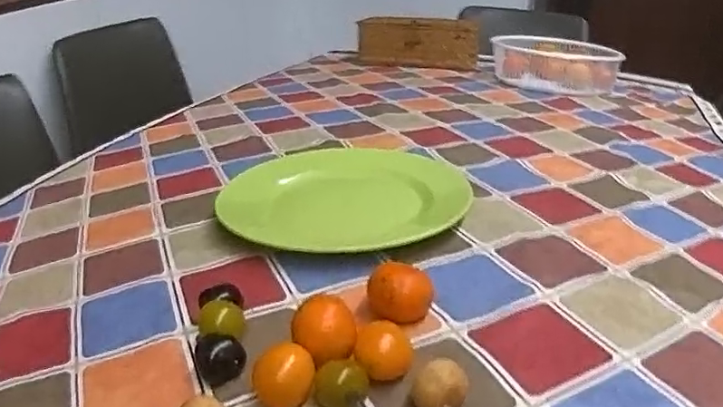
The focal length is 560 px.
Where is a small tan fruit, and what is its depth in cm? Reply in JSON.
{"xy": [439, 386], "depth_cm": 26.7}
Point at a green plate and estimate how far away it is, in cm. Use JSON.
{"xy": [333, 198], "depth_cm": 49.2}
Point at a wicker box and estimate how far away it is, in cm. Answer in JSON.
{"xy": [384, 39], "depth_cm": 110.4}
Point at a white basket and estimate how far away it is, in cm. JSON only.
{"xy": [530, 63], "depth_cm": 95.4}
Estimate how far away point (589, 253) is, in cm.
43.4
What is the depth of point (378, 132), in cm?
68.9
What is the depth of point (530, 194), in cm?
53.2
